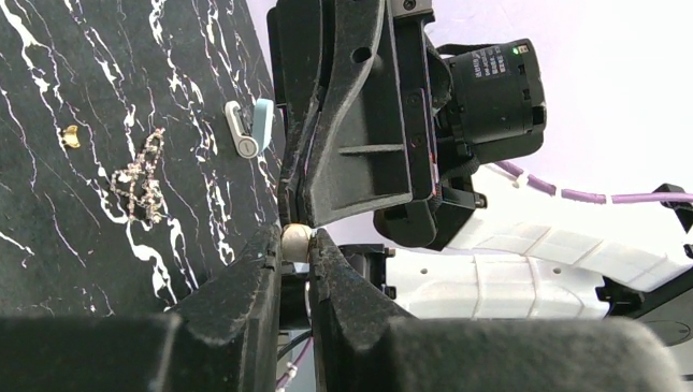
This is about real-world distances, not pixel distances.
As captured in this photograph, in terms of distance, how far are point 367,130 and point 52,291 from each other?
0.685ft

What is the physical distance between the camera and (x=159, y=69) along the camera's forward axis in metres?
0.397

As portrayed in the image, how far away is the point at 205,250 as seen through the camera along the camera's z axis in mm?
428

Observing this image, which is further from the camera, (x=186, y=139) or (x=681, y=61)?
(x=681, y=61)

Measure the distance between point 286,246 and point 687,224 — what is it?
40.1 centimetres

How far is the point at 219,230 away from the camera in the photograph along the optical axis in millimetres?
461

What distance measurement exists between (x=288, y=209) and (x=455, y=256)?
1.159 feet

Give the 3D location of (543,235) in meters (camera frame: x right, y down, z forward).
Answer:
(0.147, 0.030, 0.365)

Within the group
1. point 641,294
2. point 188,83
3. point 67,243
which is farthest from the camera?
point 188,83

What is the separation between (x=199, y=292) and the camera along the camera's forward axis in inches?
3.56

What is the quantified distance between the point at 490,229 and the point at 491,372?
334 millimetres

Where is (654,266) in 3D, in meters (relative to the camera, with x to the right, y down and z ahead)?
(0.236, 0.054, 0.381)

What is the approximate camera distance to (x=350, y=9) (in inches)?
7.80

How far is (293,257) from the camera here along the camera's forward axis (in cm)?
13.5

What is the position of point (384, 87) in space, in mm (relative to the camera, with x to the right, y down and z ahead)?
(16, -48, 205)

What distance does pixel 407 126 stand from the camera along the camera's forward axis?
8.23 inches

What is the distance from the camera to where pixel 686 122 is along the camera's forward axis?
64.4cm

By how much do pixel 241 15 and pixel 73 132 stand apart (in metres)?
0.364

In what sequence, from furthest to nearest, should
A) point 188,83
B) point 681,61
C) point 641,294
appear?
point 681,61 → point 188,83 → point 641,294

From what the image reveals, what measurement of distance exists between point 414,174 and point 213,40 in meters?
0.388

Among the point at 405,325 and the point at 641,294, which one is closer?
the point at 405,325

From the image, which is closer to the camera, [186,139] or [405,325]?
[405,325]

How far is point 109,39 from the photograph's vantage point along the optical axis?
0.338 metres
